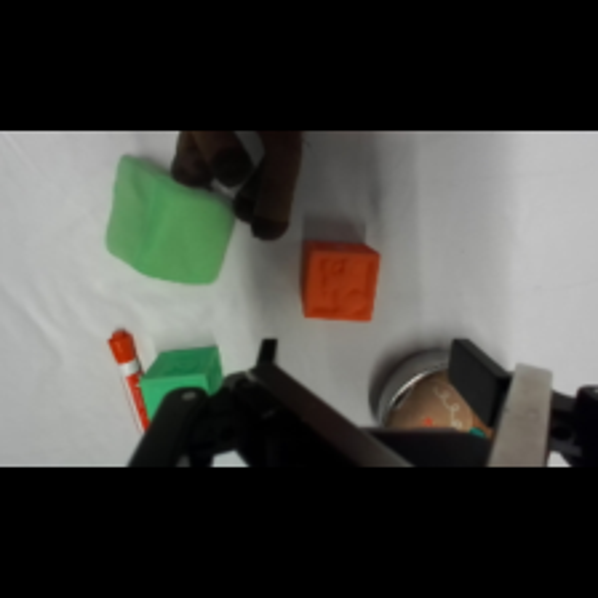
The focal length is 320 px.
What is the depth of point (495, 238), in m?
0.29
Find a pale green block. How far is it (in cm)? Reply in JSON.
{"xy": [164, 228], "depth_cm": 23.6}
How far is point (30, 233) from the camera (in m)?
0.28
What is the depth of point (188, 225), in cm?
24.6
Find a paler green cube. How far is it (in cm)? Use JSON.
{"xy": [193, 369], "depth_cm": 27.9}
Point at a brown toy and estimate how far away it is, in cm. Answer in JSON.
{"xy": [265, 196], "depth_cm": 23.0}
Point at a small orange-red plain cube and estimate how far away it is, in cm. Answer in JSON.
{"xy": [340, 278], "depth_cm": 24.9}
